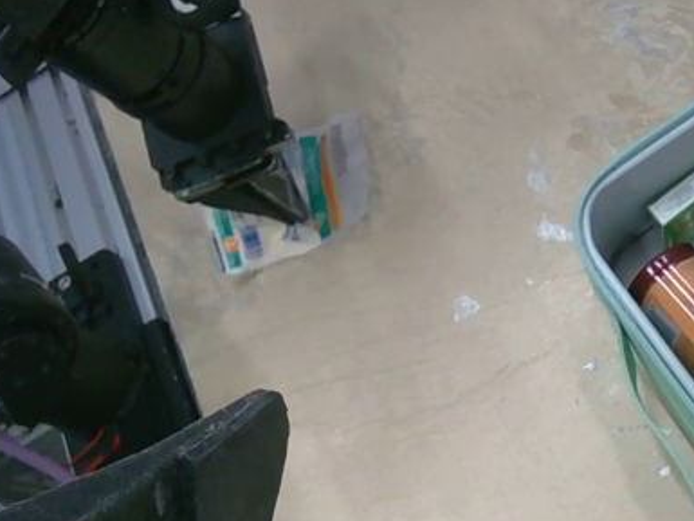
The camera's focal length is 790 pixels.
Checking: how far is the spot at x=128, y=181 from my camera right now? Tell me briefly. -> 63.0cm from the camera.
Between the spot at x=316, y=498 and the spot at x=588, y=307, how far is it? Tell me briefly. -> ~19.4cm
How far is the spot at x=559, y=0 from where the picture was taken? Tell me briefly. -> I'd say 52.5cm.
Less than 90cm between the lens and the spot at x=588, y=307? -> Yep.
